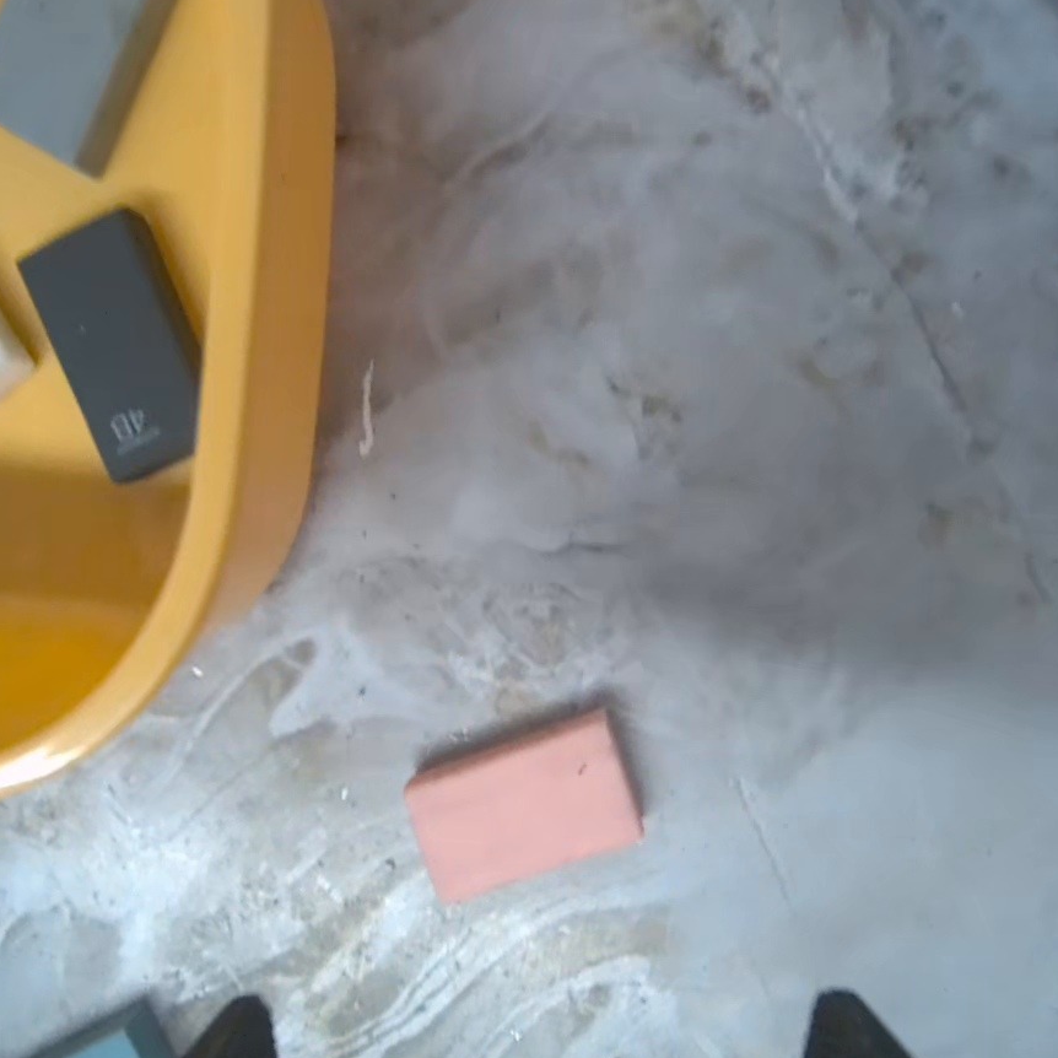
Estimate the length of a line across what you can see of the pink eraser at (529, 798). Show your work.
Physical size ≈ 4.5 cm
Opposite edges: (416, 837), (628, 765)
Apparent size = √((628 - 416)² + (837 - 765)²) = 224 px
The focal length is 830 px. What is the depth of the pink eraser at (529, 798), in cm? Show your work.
Depth = focal length · physical size / apparent size = 830 · 4.5 / 224 = 16.7 cm
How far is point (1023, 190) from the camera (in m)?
0.160
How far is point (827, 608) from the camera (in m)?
0.170
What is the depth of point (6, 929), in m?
0.188
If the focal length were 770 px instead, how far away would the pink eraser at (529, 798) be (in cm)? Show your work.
Depth = focal length · physical size / apparent size = 770 · 4.5 / 224 = 15.5 cm
